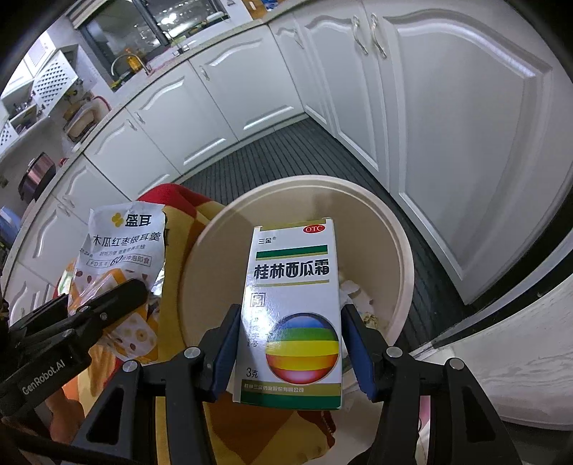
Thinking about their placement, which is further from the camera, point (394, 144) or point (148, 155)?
point (148, 155)

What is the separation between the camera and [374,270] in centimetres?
31.7

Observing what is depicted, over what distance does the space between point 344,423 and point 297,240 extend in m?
0.56

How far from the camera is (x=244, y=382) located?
88 millimetres

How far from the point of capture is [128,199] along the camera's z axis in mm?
1283

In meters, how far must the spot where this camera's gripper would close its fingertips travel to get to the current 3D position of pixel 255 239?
0.05

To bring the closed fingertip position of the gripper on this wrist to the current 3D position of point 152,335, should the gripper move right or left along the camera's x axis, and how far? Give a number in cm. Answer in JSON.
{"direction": "left", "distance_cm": 9.1}

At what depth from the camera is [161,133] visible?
3.368 ft

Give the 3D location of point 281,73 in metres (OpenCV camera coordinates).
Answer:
(-0.040, -1.036, 0.955)

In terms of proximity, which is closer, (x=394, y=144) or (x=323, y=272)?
(x=323, y=272)

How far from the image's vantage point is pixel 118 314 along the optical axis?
10.1 cm

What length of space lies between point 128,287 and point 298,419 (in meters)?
0.39

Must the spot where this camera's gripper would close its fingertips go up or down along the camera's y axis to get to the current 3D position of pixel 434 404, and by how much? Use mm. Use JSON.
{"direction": "down", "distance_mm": 20}

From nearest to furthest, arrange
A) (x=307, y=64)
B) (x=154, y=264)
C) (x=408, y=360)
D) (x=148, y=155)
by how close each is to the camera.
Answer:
(x=408, y=360) → (x=154, y=264) → (x=307, y=64) → (x=148, y=155)

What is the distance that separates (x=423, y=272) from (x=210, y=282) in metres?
0.55

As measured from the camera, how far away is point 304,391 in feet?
0.27

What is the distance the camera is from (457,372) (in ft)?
0.18

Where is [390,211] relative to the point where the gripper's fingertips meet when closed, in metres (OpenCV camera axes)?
(0.103, -0.079, 0.076)

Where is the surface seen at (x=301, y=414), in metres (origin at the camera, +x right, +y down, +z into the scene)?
(0.025, 0.325, 0.360)

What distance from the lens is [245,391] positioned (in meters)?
0.09

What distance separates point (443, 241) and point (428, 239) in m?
0.06

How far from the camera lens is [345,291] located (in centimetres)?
41.6

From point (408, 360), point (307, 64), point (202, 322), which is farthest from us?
point (307, 64)

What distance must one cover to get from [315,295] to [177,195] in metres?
0.27

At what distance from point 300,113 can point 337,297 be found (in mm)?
1427

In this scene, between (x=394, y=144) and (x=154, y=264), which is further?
(x=394, y=144)

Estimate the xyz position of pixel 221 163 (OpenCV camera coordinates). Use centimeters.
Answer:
(-42.8, -57.8, 128.8)
